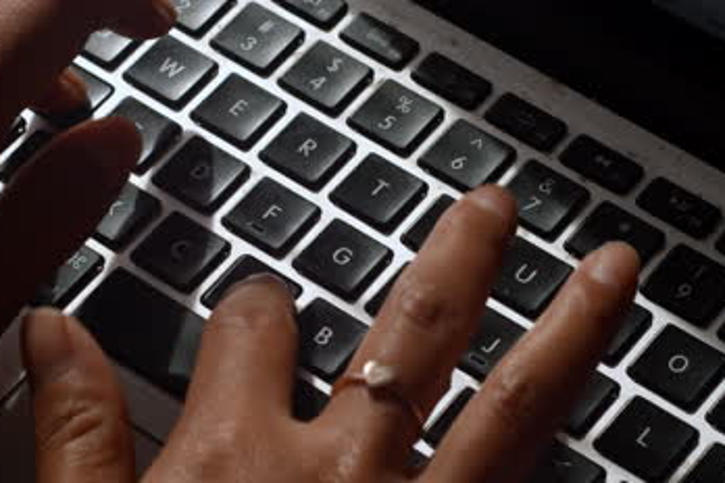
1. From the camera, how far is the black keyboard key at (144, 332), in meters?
0.499
